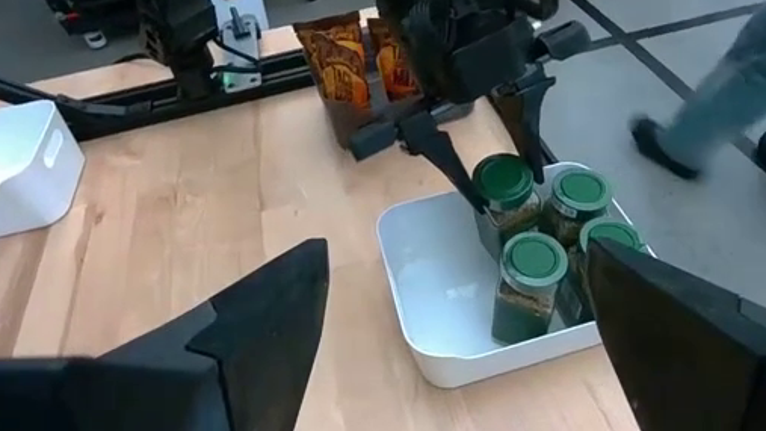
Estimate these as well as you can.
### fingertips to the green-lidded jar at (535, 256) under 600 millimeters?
yes

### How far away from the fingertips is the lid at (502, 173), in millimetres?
262

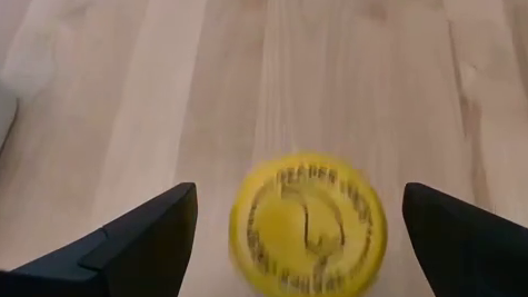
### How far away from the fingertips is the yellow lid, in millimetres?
5

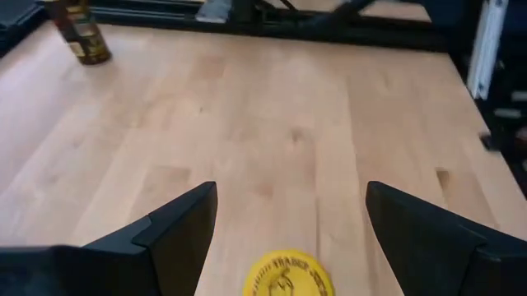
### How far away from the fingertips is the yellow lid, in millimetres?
52

